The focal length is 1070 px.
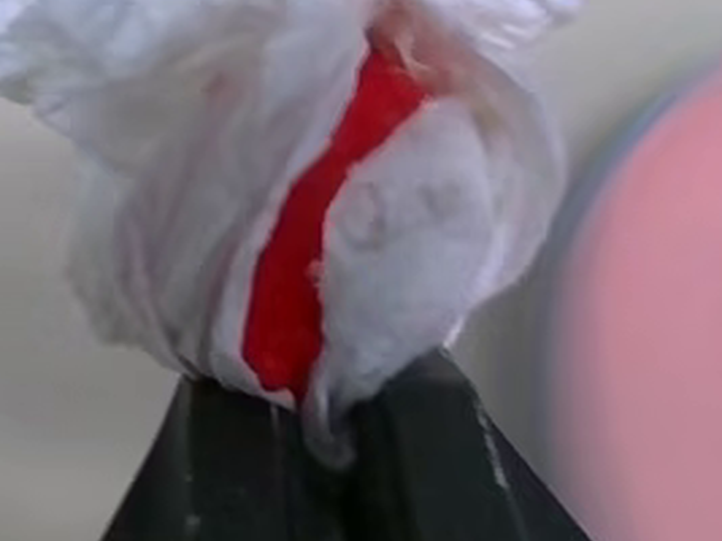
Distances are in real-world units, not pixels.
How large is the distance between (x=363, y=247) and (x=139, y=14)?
2.3 cm

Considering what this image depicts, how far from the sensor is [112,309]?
0.079m

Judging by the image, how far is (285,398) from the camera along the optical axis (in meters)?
0.073

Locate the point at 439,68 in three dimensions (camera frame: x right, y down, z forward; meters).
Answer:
(0.005, -0.015, 0.081)

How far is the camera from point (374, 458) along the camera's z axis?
0.069 m

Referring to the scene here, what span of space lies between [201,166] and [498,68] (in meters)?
0.023

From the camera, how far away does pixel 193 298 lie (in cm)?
7.4

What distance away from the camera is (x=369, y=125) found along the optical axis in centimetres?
7.8

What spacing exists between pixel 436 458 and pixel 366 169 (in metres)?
0.021

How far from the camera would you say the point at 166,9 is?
2.92 inches

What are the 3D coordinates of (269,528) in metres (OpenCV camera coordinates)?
(-0.005, 0.015, 0.062)

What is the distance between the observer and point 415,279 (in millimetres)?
76

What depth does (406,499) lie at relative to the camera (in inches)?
2.56

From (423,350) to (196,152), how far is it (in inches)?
0.84

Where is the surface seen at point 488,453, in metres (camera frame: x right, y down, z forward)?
(0.008, 0.012, 0.070)

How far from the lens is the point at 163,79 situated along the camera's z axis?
0.075m
